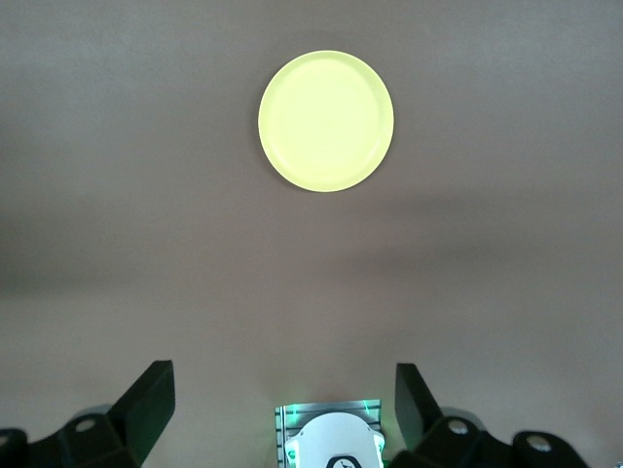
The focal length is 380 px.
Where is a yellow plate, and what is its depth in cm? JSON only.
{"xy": [326, 121], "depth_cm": 52.2}
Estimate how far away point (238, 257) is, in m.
0.572
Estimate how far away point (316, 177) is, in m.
0.542
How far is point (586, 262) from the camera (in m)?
0.609
